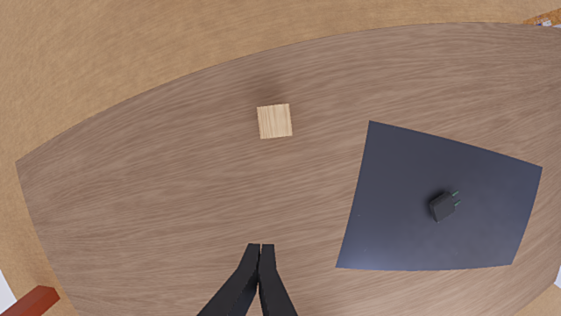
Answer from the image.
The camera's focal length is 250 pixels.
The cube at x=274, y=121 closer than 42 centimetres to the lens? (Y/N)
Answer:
Y.
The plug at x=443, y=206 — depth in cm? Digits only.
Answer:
32.3
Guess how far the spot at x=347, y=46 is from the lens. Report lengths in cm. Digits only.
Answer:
31.1
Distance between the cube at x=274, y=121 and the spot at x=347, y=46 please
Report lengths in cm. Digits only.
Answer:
14.8
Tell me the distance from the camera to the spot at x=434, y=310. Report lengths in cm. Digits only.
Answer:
37.5
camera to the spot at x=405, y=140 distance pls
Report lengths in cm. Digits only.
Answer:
32.7
